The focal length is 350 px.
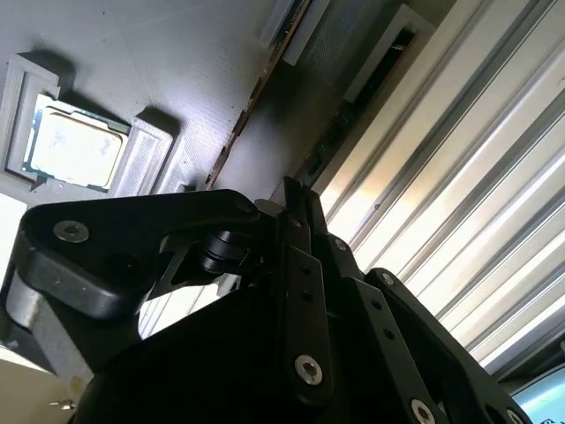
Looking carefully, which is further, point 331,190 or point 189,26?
point 331,190

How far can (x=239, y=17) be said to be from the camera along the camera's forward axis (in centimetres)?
13.3

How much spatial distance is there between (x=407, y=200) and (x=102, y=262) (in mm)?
152

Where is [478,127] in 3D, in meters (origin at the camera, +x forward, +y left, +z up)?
(0.164, -0.093, 0.040)

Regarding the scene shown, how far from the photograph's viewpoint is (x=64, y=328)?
6.2cm

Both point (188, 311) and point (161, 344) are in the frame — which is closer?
point (161, 344)

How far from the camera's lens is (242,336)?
0.07 m

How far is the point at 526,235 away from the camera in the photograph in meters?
0.19

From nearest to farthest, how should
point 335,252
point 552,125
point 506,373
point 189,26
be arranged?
point 335,252 → point 189,26 → point 552,125 → point 506,373

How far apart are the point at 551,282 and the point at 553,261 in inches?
0.66

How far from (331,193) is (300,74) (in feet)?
0.20

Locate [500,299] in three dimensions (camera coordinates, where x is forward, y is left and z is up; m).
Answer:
(0.216, -0.136, -0.055)

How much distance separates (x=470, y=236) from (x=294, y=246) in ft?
0.45

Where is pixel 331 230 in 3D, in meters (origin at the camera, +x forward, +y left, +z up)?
(0.190, -0.027, -0.011)

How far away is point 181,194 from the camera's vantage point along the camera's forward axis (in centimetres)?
9.8

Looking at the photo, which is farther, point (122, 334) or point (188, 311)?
point (188, 311)

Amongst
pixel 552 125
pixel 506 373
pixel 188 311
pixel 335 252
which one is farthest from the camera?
pixel 506 373

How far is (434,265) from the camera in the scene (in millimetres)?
203

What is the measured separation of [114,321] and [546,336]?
0.27m

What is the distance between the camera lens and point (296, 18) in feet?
0.40

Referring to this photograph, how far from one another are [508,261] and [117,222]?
8.31 inches

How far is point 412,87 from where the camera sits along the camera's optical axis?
154mm

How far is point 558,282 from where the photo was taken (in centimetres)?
21.0
